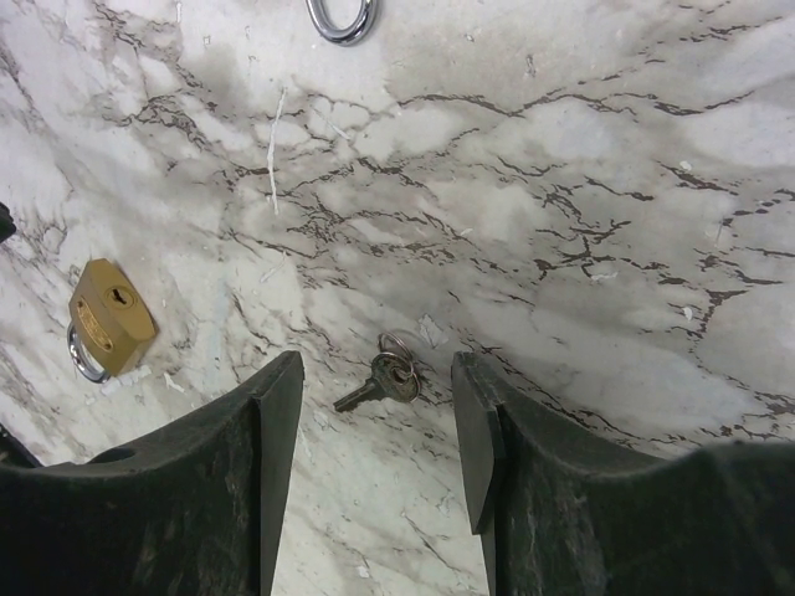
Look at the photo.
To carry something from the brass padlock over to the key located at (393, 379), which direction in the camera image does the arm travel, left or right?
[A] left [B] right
[B]
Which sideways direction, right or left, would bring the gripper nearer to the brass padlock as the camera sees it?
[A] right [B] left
[B]
